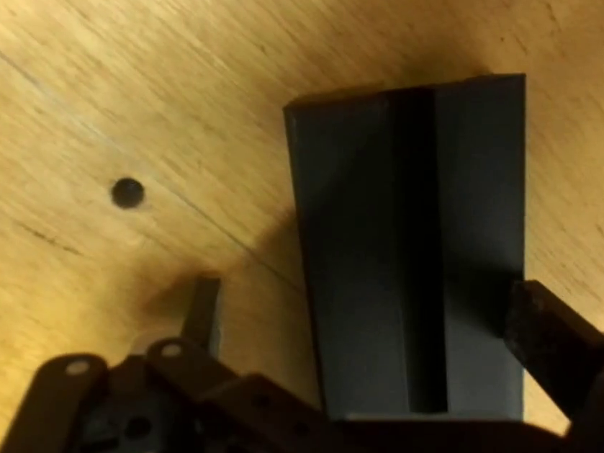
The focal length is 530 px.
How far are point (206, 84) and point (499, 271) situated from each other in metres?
0.10

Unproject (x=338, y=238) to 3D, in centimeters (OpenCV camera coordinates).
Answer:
(0.9, 0.3, 13.8)

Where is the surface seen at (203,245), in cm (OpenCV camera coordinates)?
(-3.0, 0.6, 15.6)

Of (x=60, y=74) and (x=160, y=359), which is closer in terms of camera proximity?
(x=160, y=359)

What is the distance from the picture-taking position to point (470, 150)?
0.444ft

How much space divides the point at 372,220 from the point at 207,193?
0.160ft

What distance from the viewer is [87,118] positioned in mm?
140

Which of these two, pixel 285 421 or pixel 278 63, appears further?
pixel 278 63

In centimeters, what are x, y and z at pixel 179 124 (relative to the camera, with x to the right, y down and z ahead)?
(-3.4, -2.8, 14.5)

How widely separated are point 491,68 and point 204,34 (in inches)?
3.21

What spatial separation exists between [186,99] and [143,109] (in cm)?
1.2

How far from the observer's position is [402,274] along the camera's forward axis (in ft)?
0.47

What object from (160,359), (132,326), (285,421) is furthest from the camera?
(132,326)

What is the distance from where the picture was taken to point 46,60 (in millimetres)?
134

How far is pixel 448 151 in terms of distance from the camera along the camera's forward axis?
135 mm

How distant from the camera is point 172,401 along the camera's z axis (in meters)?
0.10

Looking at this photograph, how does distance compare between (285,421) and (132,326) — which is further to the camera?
(132,326)

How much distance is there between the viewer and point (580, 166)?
0.17m

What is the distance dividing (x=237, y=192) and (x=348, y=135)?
0.04m

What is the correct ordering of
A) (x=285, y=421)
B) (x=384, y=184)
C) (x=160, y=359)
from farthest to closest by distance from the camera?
(x=384, y=184), (x=160, y=359), (x=285, y=421)

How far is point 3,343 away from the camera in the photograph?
15.4cm

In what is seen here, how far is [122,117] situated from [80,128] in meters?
0.01

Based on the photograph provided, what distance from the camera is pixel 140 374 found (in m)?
0.11
